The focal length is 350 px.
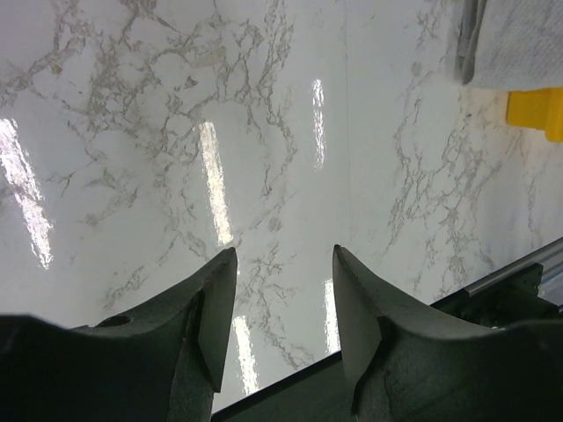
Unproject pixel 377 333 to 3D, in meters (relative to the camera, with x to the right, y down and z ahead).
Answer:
(0.020, 0.026, 0.075)

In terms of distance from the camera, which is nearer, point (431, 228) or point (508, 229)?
point (431, 228)

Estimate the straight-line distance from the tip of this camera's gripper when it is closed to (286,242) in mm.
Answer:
150

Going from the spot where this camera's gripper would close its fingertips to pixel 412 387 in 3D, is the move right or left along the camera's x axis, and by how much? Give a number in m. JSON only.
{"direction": "right", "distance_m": 0.023}

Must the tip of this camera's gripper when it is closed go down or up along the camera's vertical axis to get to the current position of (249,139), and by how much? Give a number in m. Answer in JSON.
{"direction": "up", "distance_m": 0.073}

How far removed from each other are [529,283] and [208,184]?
1.757ft

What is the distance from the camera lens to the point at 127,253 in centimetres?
23.8

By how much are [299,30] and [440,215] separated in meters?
0.259

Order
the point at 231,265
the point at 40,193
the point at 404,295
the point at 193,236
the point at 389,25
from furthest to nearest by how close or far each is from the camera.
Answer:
the point at 389,25 > the point at 193,236 > the point at 40,193 > the point at 231,265 > the point at 404,295

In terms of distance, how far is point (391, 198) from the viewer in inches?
13.68

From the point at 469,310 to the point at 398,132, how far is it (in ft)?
0.967

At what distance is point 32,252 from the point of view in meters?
0.210

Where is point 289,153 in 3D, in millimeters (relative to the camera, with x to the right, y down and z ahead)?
(3, -47, 277)

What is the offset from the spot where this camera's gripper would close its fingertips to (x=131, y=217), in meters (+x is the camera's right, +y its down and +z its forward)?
(-0.103, -0.015, 0.083)

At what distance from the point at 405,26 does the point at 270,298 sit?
0.266 meters

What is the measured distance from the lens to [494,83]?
33.5cm

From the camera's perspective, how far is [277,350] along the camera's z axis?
332 mm

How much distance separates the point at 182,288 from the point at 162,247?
0.164 metres

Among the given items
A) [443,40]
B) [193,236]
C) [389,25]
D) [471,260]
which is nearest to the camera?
[193,236]

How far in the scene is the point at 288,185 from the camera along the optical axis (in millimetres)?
284

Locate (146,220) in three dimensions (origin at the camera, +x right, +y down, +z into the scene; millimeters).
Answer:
(-97, 5, 238)

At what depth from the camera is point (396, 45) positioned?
11.69 inches

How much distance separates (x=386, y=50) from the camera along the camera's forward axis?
0.294 meters

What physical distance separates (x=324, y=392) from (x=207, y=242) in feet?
0.764

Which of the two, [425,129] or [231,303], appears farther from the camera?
[425,129]

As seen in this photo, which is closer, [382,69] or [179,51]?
[179,51]

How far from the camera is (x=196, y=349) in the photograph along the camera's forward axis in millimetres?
84
